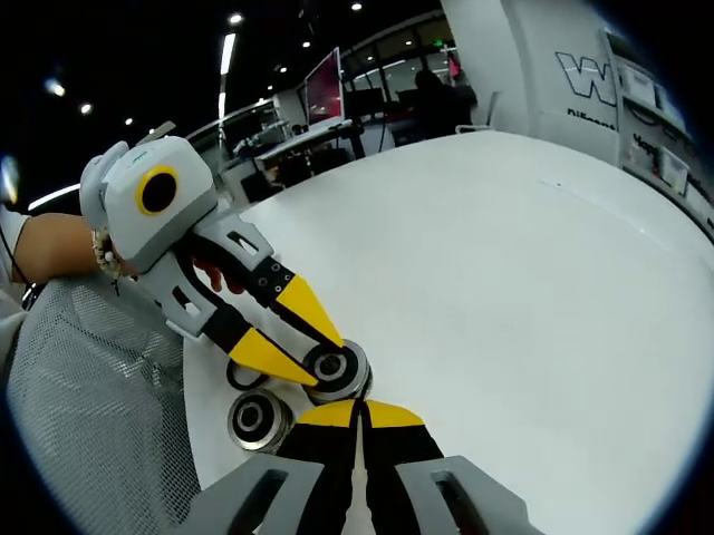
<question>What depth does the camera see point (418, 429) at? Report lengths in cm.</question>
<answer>Looks like 7.7 cm.</answer>
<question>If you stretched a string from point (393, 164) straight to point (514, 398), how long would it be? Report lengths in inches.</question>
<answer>roughly 20.1 in</answer>
